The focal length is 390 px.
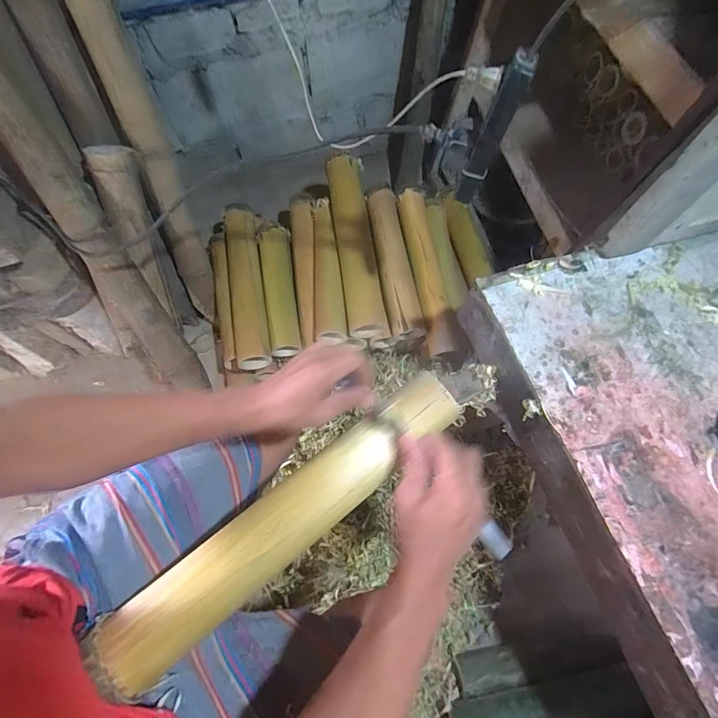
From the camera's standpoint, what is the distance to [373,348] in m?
0.908

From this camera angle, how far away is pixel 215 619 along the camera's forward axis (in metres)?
0.386

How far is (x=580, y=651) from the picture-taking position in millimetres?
752

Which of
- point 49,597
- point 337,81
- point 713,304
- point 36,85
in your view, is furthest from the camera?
point 337,81

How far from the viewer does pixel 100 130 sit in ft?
2.357

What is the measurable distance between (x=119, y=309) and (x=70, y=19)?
0.455 m

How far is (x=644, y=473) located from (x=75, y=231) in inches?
36.78

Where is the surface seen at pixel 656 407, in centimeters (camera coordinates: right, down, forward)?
(35.7, 5.8, 46.6)

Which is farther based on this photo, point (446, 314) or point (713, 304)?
point (446, 314)

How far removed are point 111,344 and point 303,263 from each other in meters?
0.511

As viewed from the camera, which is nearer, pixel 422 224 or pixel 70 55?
pixel 70 55

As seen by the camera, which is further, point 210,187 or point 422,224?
point 210,187

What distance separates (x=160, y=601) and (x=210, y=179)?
1.099 m

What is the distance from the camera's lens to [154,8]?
78.4 centimetres

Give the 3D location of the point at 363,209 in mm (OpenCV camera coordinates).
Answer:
(9, -334, 870)

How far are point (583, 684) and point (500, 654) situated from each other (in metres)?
0.143

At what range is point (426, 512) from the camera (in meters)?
0.361

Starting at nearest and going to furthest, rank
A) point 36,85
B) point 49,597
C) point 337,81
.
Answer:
point 49,597, point 36,85, point 337,81

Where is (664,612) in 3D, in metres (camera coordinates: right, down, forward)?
(0.301, 0.250, 0.383)

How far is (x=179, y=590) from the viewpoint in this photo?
376 millimetres

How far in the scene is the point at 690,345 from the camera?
50.6cm

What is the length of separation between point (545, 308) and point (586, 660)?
700 millimetres

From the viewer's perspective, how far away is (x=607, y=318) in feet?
1.691
